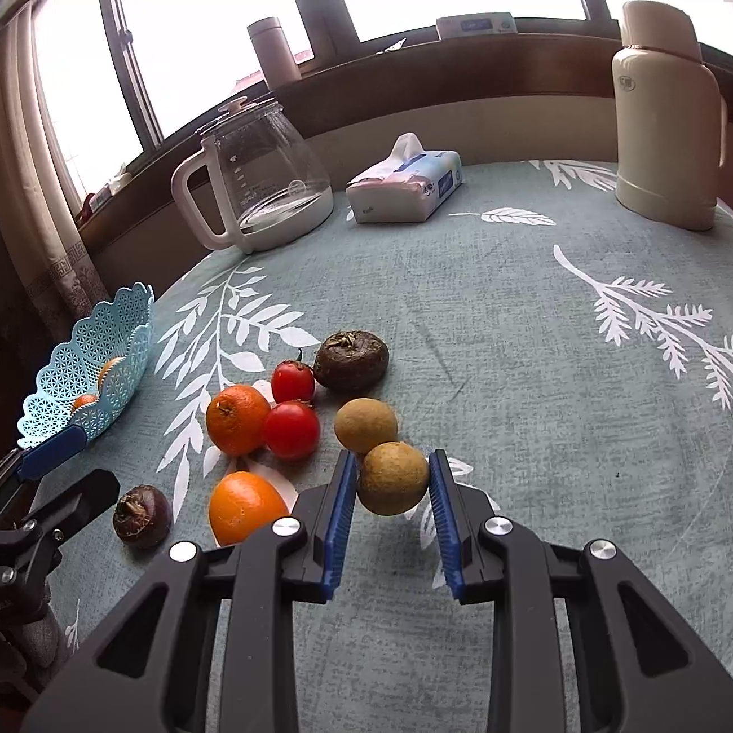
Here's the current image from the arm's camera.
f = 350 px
The true width of the dark fruit at (353, 360) is 0.041 metres.
Of the dark fruit at (353, 360) and the small tan fruit at (365, 423), the one farther from the camera is the dark fruit.
The real-world distance between the dark fruit at (353, 360) and the small tan fruit at (365, 423) is approximately 0.045 metres.
